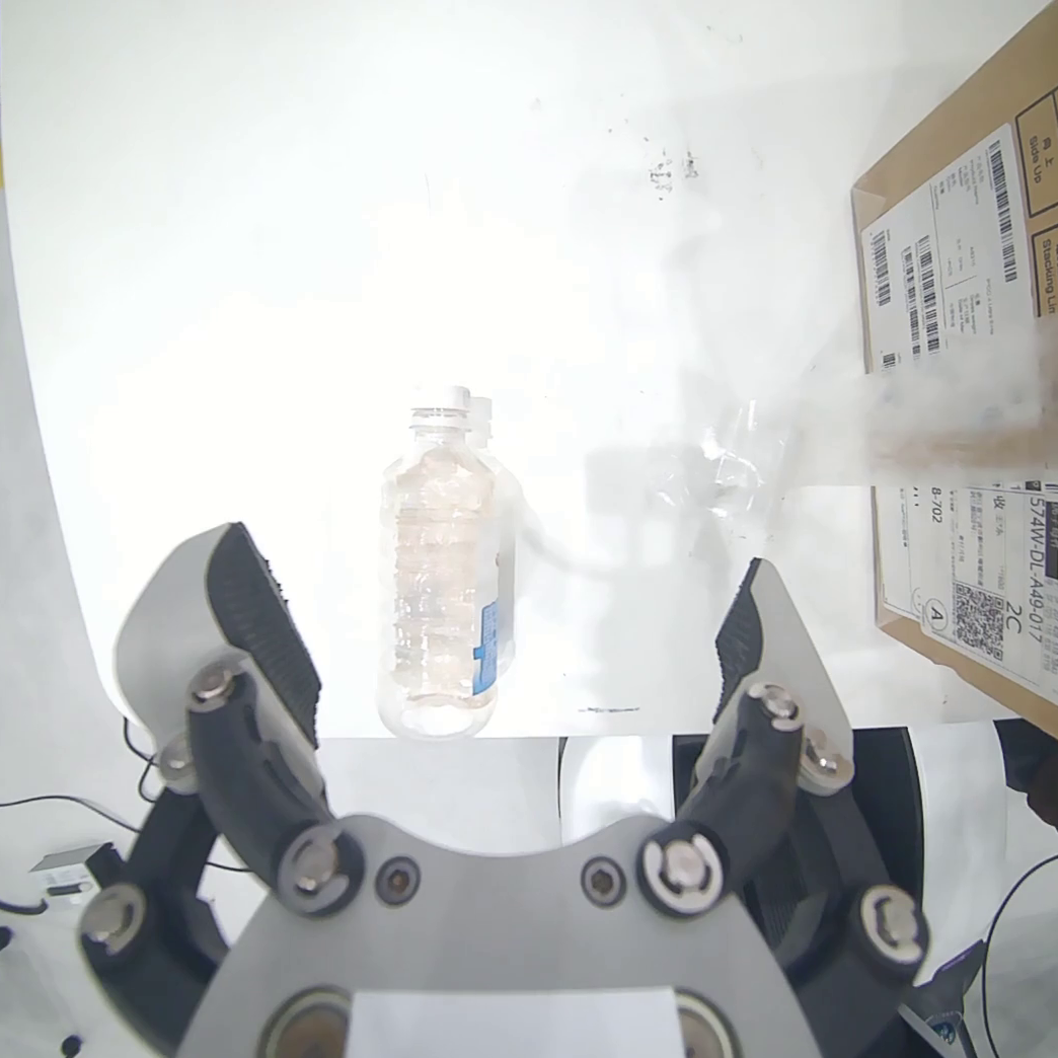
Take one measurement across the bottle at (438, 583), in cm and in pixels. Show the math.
Actual span ≈ 17.4 cm
Edge pixels: (436, 737), (442, 389)
Apparent span = sqrt((442 - 436)^2 + (737 - 389)^2) = 348 px
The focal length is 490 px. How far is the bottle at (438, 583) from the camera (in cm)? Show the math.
Distance = focal length * actual span / apparent span = 490 * 17.4 / 348 = 24.5 cm
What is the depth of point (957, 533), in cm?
19.8
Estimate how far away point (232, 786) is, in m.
0.07
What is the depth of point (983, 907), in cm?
58.6
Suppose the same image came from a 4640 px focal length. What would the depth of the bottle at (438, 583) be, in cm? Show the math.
Distance = focal length * actual span / apparent span = 4640 * 17.4 / 348 = 232.0 cm
